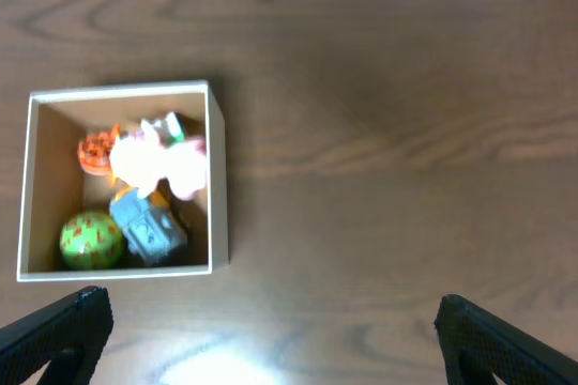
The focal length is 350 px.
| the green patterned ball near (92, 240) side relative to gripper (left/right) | left |
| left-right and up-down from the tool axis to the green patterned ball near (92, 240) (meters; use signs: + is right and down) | [-0.19, 0.13] |
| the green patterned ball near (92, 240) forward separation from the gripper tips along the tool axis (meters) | 0.24 |
